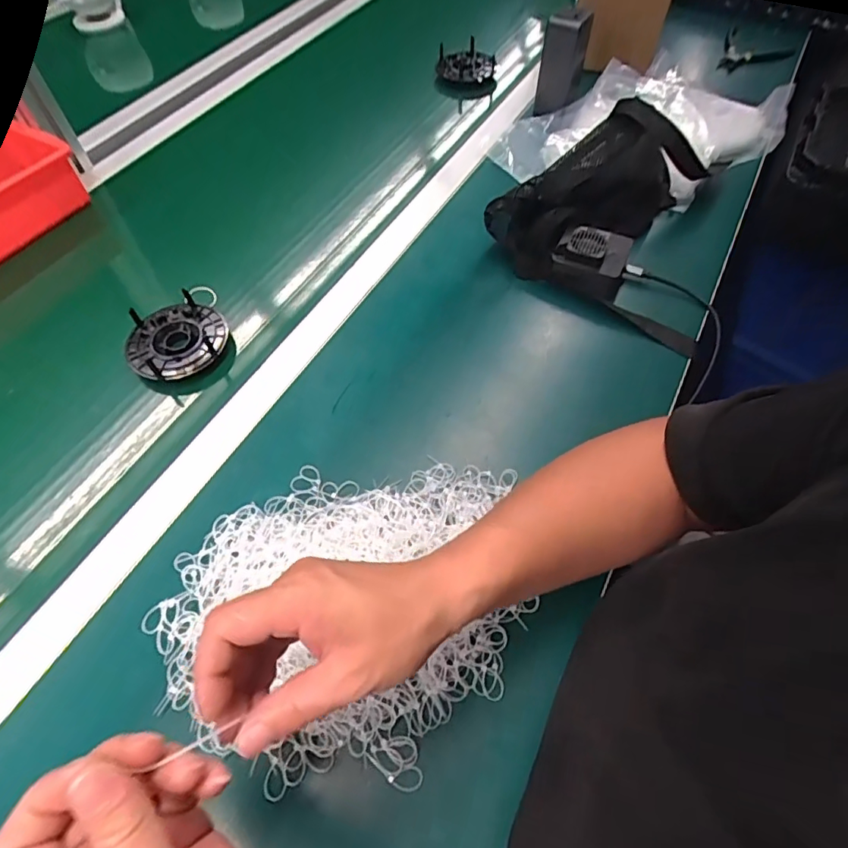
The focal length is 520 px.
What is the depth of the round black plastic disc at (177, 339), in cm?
54.5
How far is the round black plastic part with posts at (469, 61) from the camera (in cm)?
77.0
